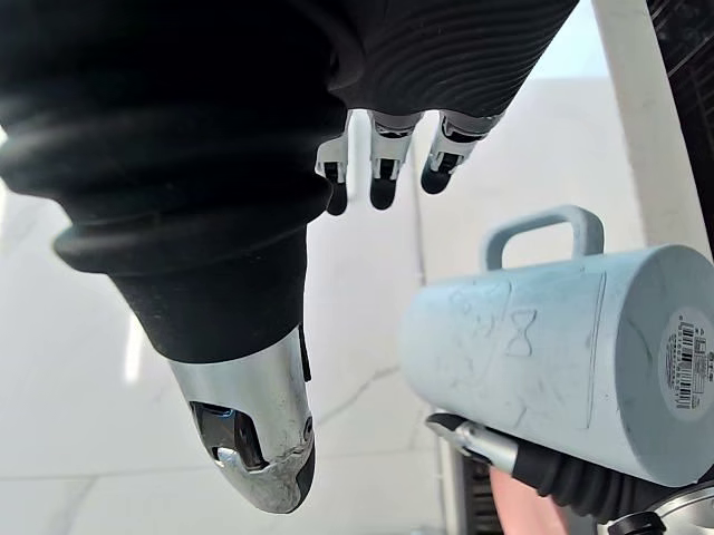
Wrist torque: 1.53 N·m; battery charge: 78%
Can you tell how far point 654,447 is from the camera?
8.8 cm

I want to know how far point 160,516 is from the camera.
56.9 cm

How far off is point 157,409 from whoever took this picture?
61.0 cm

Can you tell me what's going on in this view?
A robotic hand with metal fingertips and black ribbed covering looms in the foreground over a white, veined surface. To the right, a pale blue container with a handle lies sideways in view, with another black and silver robotic finger beneath it. Something pink peeks out near the bottom edge.

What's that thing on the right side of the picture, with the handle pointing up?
It's a light blue mug-like container with a handle, tipped on its side, with a barcode sticker on its base.

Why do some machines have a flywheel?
A flywheel stores rotational energy, which helps keep the machine's speed steady.

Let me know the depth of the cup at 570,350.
9.7 cm

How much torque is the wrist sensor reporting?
The wrist torque reading is 1.53 N·m.

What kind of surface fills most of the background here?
A glossy white surface with faint grey veins

